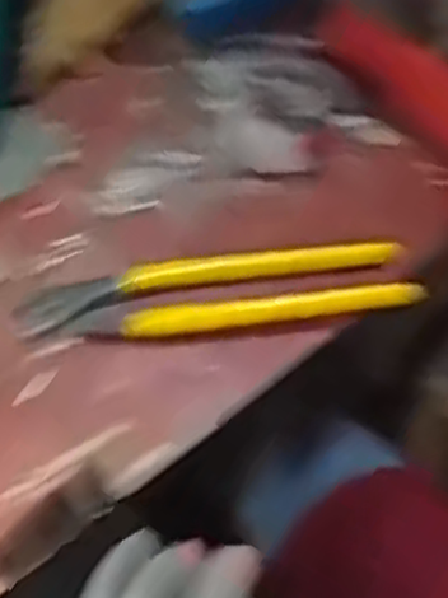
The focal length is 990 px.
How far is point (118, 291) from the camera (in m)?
0.490
